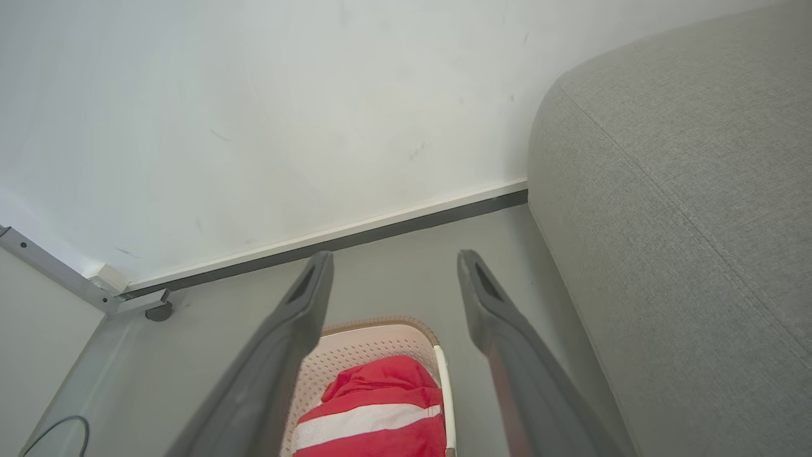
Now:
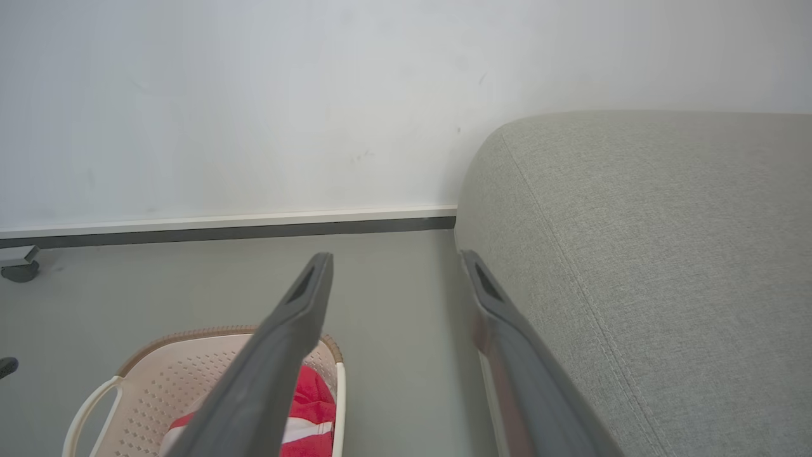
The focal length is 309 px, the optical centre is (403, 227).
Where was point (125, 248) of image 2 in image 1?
[236, 278]
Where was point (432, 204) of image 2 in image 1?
[501, 181]
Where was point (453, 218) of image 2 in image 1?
[524, 191]
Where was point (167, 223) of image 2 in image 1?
[265, 250]
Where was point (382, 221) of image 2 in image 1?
[452, 210]
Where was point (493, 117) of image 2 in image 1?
[546, 75]
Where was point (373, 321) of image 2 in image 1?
[463, 307]
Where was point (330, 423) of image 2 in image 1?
[438, 406]
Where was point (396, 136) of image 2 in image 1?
[449, 122]
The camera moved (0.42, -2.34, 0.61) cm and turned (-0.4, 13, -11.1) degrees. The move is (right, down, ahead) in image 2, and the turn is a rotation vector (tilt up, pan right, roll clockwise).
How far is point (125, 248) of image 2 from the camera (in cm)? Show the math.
In image 1: (236, 278)
Lens distortion: too large to triangulate
Depth ≈ 69.3 cm
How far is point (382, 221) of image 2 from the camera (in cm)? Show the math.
In image 1: (452, 210)
Lens distortion: small
With the camera's turn undone = (452, 210) rotated by (0.4, -13, 11.1) degrees = (384, 211)
Parallax in y = 211 - 221 = -10 px
Pixels from centre = 211 - 227 = -16 px
Depth = (focal length · move down - pixels from centre · move ahead) / parallax = (309 · (-2.34) - (-16) · 0.61) / (-10) = (-723.06 - (-9.76)) / (-10) = -713.3 / (-10) = 71.3 cm
